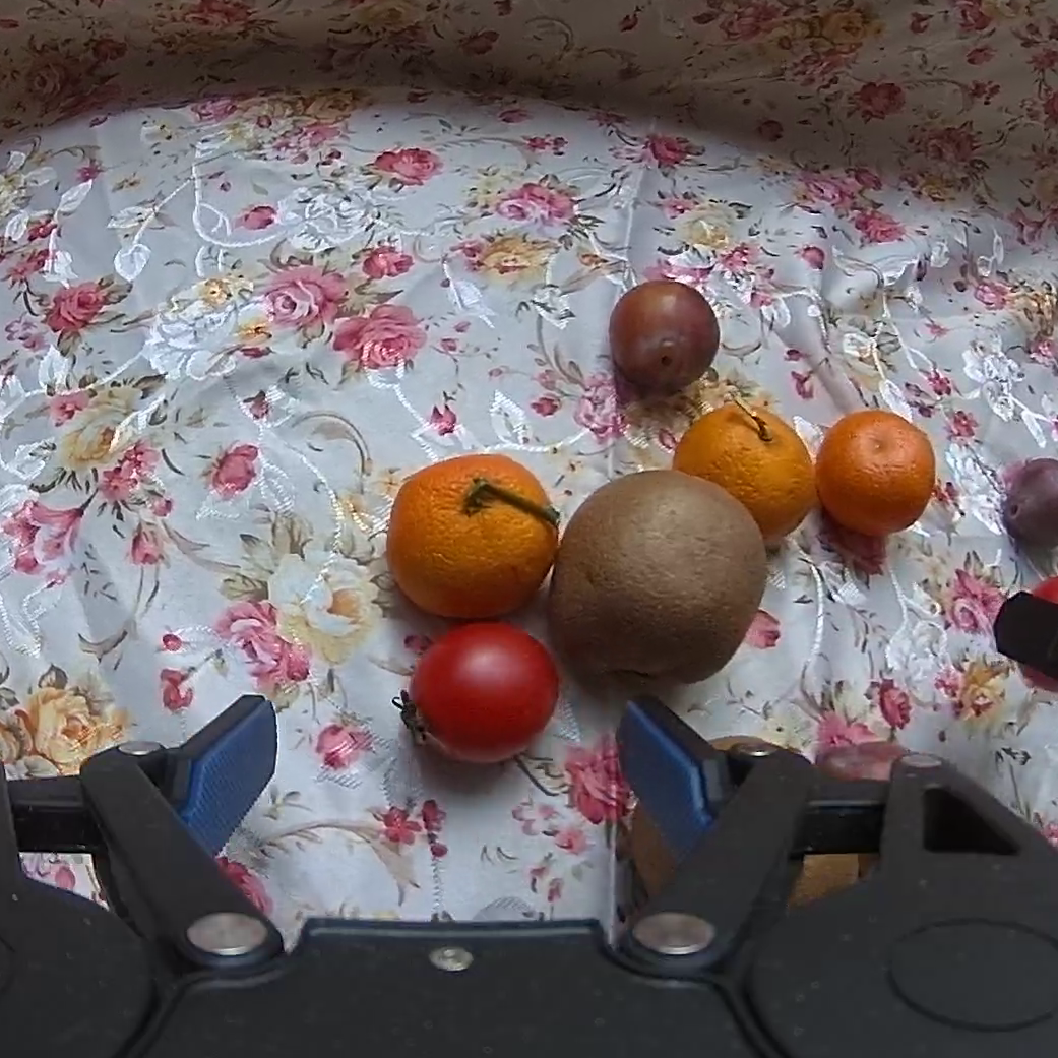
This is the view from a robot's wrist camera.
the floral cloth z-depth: 24.2 cm
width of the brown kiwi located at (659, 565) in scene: 5.1 cm
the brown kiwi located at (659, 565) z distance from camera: 16.7 cm
